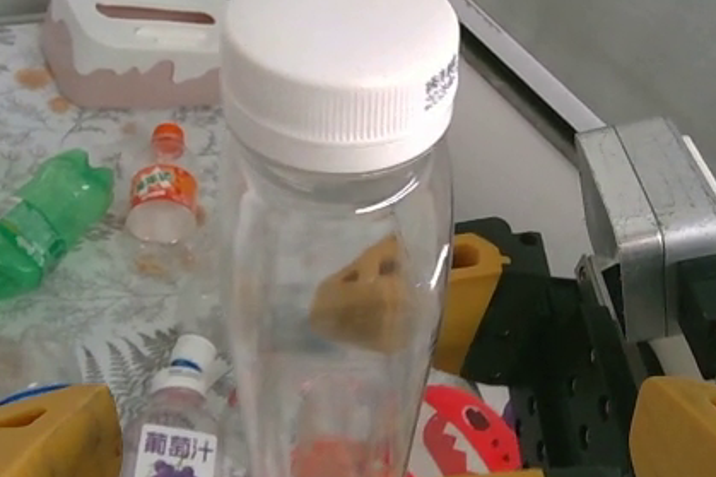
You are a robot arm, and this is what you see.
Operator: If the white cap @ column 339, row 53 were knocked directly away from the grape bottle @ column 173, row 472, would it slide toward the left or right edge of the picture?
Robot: Right.
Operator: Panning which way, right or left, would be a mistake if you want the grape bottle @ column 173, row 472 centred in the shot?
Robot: Right.
